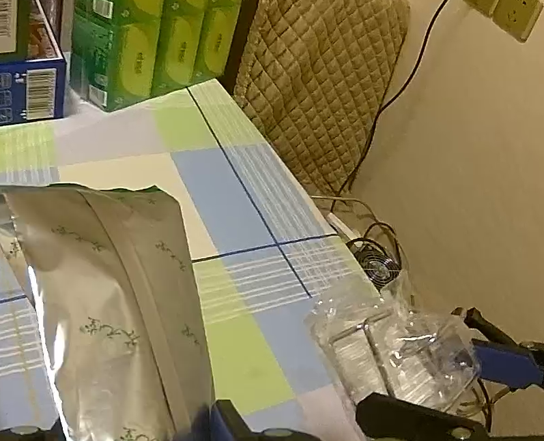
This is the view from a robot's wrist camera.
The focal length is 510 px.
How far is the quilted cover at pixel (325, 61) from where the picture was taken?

Maybe 99 centimetres.

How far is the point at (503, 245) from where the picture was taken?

Maybe 96 centimetres.

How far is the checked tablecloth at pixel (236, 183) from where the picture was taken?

Maybe 65 centimetres.

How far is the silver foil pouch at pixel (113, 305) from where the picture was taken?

Maybe 13 centimetres.

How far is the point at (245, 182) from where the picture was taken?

Maybe 66 centimetres.

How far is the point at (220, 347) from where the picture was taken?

Maybe 47 centimetres.

